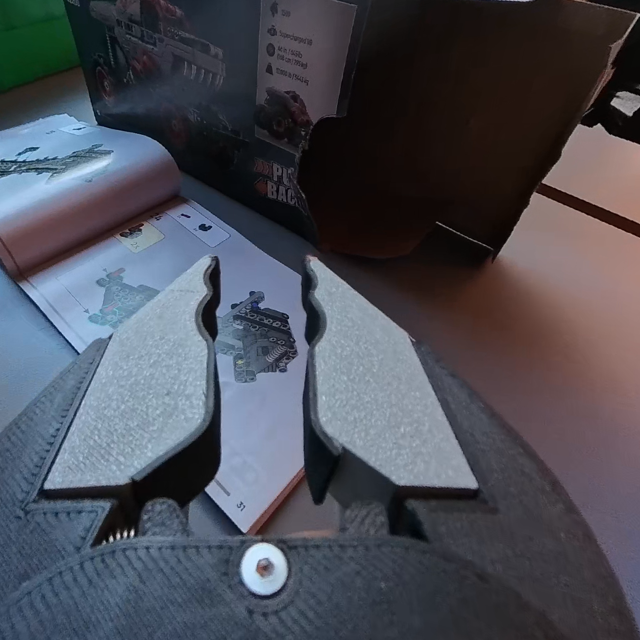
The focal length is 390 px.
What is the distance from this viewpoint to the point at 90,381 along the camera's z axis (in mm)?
77

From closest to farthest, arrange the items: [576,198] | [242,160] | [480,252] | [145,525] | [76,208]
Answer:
[145,525]
[76,208]
[242,160]
[480,252]
[576,198]

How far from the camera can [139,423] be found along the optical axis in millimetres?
70

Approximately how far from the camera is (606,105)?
1887mm

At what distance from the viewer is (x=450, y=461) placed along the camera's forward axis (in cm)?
7.3

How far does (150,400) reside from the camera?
7.5 centimetres

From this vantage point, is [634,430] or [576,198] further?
[576,198]

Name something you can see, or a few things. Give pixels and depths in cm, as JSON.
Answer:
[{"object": "open instruction booklet", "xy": [77, 194], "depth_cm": 22.1}, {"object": "Lego set box", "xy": [250, 57], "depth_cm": 20.8}]

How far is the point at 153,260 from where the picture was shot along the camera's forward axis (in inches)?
9.24

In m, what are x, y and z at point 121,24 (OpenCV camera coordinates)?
(-0.137, -0.204, 0.244)

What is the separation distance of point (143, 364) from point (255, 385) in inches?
4.54

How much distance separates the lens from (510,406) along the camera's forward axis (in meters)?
0.22

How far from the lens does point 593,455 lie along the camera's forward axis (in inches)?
8.16

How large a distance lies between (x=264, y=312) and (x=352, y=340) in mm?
136

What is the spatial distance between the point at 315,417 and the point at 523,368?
190 millimetres

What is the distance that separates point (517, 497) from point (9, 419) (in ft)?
0.65

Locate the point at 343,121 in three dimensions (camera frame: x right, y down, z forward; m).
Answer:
(0.011, -0.110, 0.216)

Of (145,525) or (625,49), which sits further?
(625,49)
